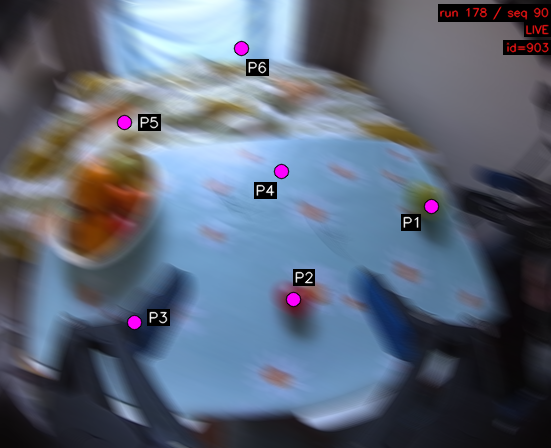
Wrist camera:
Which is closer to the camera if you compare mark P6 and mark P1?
Mark P1 is nearer the lens.
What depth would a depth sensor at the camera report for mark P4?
Its depth is about 12.3in.
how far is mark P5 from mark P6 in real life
Straight line: 38.9in.
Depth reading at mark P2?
Close to 7.4in.
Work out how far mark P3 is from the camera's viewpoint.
2.4in or so.
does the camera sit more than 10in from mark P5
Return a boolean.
True
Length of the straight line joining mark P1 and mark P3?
approx 13.6in
